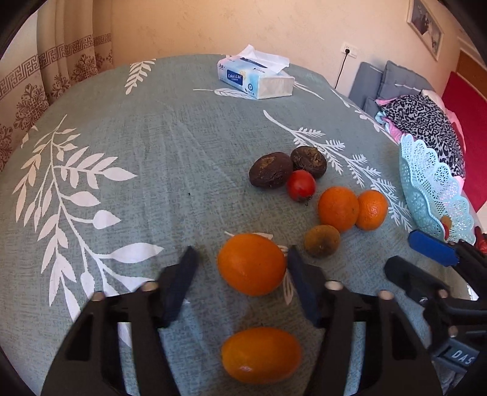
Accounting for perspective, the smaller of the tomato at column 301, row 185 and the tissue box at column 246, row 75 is the tomato.
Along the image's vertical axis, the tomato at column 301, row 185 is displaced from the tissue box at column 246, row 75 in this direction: down.
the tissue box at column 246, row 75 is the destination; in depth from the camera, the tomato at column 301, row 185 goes farther
